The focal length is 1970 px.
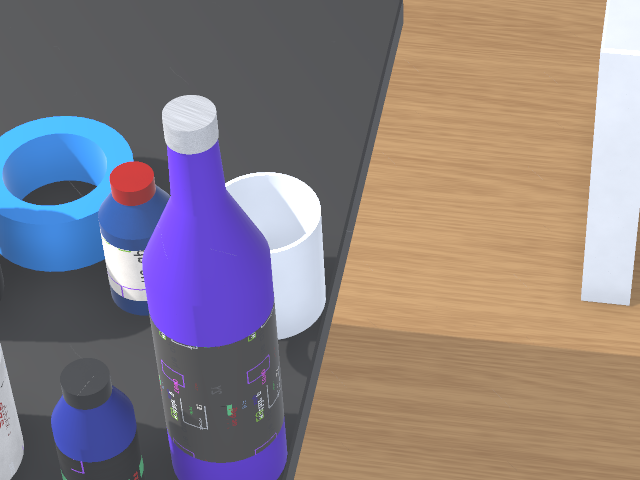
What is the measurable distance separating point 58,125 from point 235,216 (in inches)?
14.37

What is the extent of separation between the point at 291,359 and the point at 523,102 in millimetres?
1544

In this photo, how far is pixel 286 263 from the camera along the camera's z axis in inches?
51.61

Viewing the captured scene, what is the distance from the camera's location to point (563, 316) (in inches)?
100.03

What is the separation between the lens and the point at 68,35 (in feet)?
5.260

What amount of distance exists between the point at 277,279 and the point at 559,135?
151.8 cm

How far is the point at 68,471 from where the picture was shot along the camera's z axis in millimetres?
1216

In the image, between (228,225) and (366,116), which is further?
(366,116)

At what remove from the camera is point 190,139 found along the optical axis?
107.1cm

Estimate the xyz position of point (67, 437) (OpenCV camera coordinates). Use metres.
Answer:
(-0.153, 0.120, 1.192)

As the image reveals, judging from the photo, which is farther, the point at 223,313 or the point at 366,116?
the point at 366,116

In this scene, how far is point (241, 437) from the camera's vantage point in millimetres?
1222

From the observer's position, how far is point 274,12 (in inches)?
63.50

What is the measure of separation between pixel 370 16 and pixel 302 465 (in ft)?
2.983

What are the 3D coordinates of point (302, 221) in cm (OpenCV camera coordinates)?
(-1.2, -1.3, 137.1)

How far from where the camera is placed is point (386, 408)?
2.445 metres
